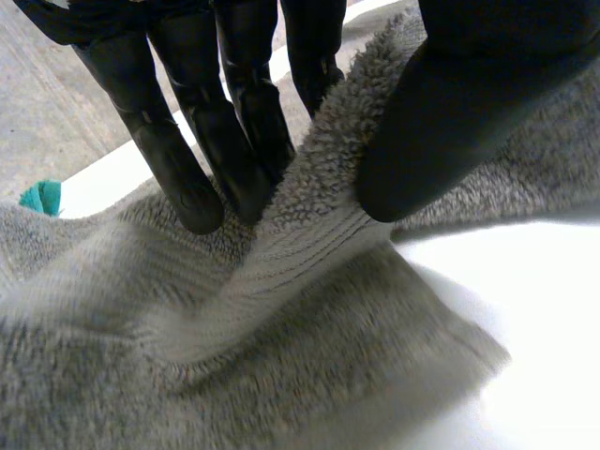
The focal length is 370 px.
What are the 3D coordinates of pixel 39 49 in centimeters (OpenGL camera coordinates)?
(-35.2, 24.2, -49.2)

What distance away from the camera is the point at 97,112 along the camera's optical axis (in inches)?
21.70

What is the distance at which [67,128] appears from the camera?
20.84 inches

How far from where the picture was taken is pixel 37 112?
0.503m

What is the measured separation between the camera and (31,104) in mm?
497

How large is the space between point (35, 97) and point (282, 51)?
1.357 ft

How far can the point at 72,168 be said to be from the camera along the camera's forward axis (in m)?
0.543

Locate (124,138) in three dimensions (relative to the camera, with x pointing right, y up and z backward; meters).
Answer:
(-0.281, 0.143, -0.582)

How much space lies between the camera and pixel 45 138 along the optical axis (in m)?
0.514

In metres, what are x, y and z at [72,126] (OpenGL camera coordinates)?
(-0.333, 0.149, -0.533)

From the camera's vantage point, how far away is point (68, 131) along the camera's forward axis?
531 mm

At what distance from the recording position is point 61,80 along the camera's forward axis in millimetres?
513

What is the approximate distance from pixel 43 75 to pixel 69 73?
3.2 centimetres

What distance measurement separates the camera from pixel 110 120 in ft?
1.849
